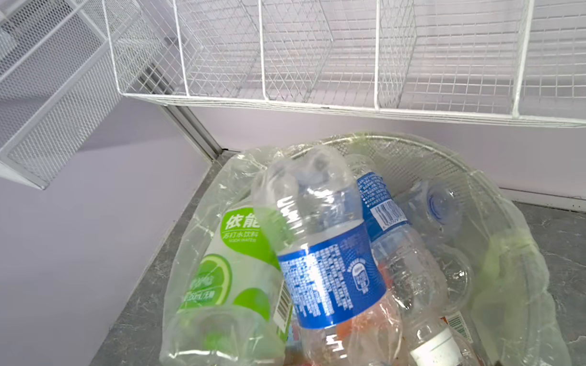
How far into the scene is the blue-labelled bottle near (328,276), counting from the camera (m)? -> Its depth is about 0.181 m.
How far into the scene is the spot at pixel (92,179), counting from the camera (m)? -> Its depth is about 0.661 m.
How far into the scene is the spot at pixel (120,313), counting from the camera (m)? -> Its depth is about 0.681 m.
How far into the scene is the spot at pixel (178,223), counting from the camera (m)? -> Its depth is about 0.759 m.
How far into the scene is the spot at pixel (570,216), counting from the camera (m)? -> Its depth is about 0.426 m.
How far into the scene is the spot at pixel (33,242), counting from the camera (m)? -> Its depth is about 0.593 m.
